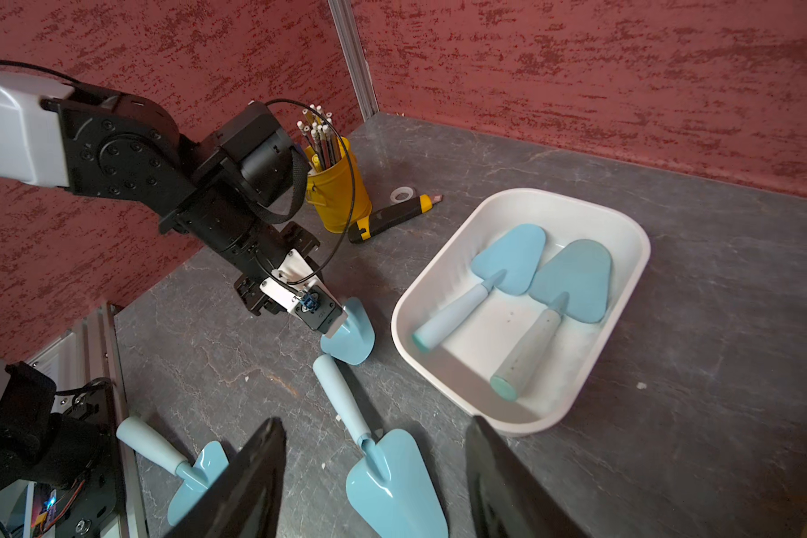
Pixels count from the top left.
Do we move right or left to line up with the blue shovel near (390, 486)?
My answer: right.
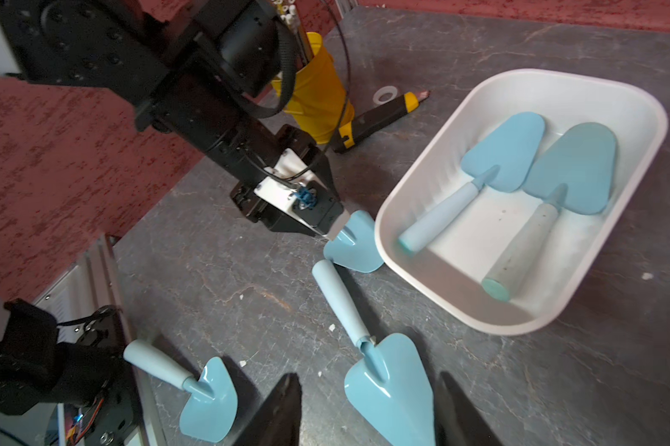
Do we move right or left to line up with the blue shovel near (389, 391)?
My answer: right.
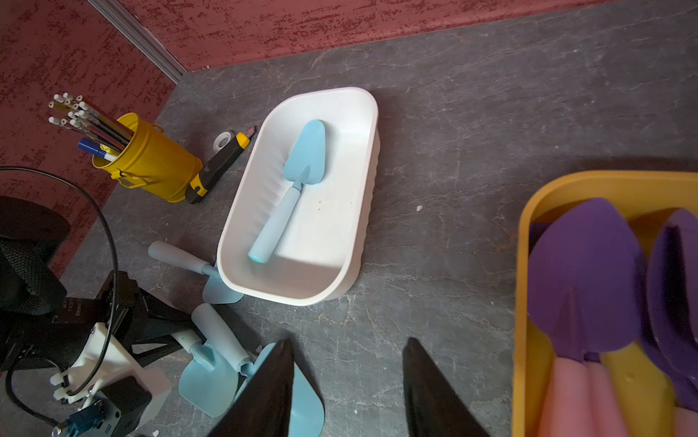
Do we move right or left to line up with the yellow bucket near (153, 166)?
My answer: left.
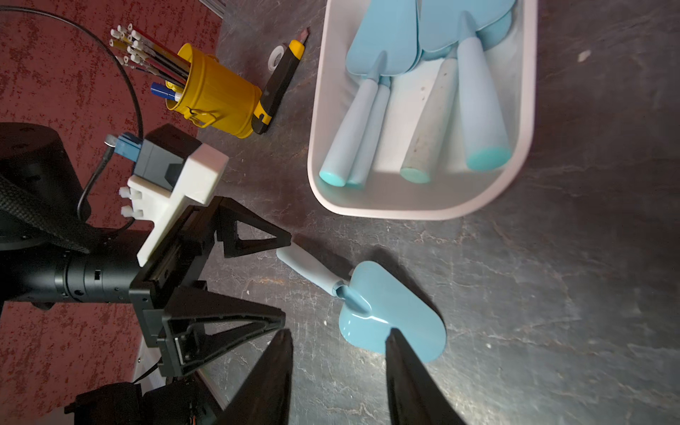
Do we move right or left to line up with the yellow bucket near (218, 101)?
My answer: left.
